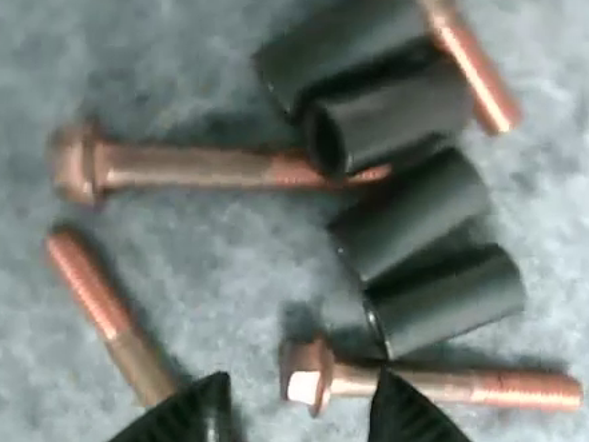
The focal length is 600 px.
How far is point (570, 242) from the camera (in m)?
0.147
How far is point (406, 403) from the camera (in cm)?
11.6
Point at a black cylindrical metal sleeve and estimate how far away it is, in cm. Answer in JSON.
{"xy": [428, 313], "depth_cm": 13.3}
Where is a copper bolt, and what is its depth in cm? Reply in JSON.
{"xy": [314, 378], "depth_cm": 13.4}
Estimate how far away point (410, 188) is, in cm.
13.1
